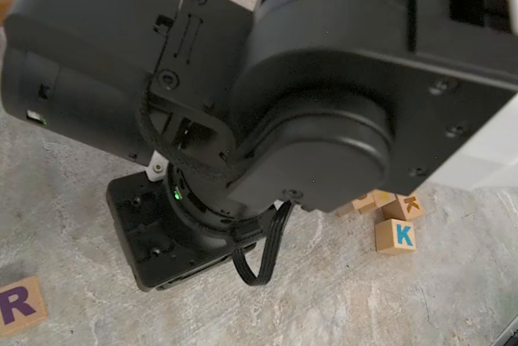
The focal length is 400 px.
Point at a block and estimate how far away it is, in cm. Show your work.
Pixel: (16, 302)
Edge pixels: (10, 284), (25, 329)
Span in pixels = √((25 - 10)² + (329 - 284)²) = 47 px
True span ≈ 3.0 cm
Distance from the camera = focal length × true span / span in pixels = 400 × 3.0 / 47 = 25.5 cm
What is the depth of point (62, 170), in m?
0.334
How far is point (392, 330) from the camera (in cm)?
41.5
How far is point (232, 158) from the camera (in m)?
0.129
